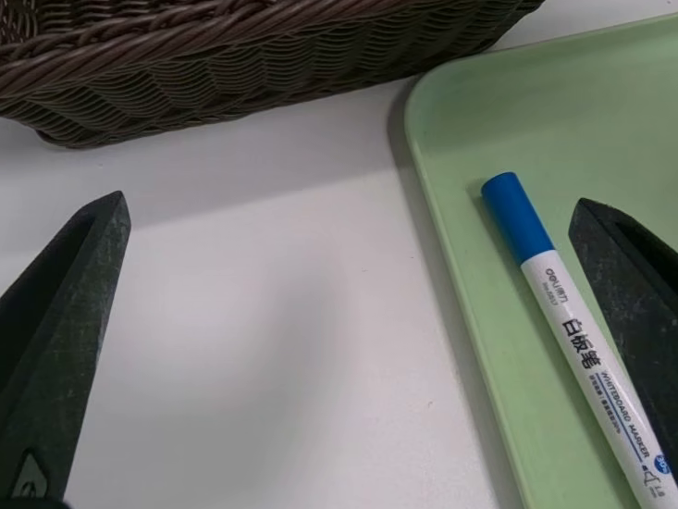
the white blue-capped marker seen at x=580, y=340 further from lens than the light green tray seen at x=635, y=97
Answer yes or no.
no
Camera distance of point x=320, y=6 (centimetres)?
around 19.0 centimetres
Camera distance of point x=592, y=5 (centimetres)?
around 31.1 centimetres
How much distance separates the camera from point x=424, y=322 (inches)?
around 9.9 inches
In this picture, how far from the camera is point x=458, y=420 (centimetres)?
around 23.6 centimetres
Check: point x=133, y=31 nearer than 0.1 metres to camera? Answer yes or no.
no
